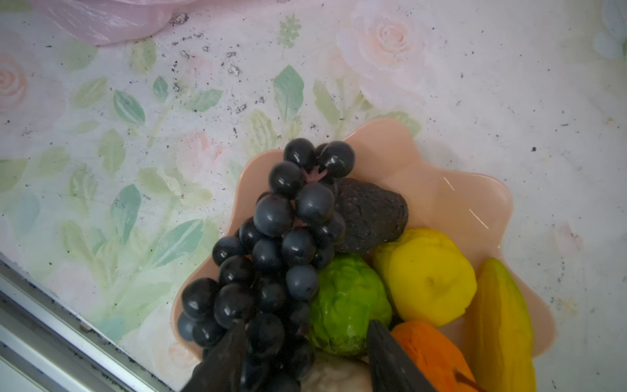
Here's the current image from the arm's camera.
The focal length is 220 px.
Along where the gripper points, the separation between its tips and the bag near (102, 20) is twenty centimetres.
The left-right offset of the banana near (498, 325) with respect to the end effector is thirteen centimetres to the right.
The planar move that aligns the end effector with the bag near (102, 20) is nineteen centimetres to the left and fourteen centimetres up.
